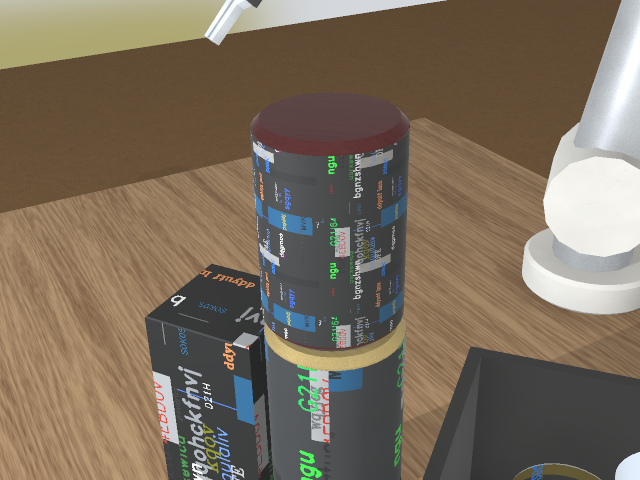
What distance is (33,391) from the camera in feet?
2.387

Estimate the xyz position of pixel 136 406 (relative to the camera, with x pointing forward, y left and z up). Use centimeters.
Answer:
(70.6, 15.9, -14.4)

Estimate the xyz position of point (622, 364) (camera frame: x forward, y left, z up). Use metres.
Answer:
(0.744, -0.275, -0.113)

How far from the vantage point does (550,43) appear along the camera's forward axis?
4.677 m

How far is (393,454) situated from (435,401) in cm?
26.9

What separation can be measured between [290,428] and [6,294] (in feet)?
1.807

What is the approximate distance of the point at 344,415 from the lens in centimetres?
40.9

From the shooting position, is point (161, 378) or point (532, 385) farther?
point (532, 385)

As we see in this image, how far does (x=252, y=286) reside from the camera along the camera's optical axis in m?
0.493

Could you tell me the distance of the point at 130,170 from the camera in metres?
3.201

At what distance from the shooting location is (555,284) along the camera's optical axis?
2.679 ft

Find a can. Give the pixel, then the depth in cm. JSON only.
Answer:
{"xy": [331, 217], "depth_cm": 36.2}

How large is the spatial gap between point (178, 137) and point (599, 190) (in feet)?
9.516

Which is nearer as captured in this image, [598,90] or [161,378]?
[161,378]

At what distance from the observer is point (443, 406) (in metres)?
0.698

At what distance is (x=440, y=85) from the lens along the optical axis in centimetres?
404.9

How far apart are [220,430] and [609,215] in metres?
0.460

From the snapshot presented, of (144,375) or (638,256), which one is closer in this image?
(144,375)
